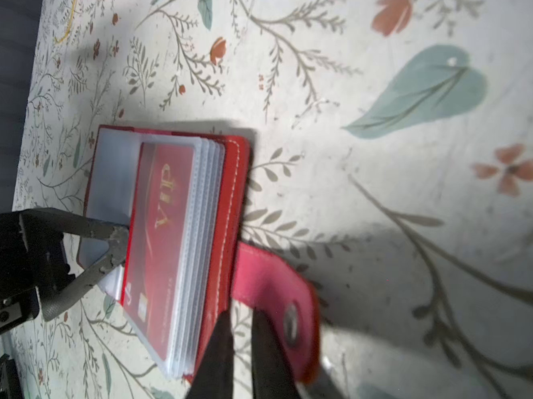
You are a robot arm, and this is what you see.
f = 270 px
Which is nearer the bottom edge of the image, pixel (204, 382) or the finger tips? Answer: pixel (204, 382)
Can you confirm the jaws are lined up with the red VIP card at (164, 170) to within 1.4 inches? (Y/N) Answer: N
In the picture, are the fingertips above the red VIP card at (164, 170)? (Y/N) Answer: N
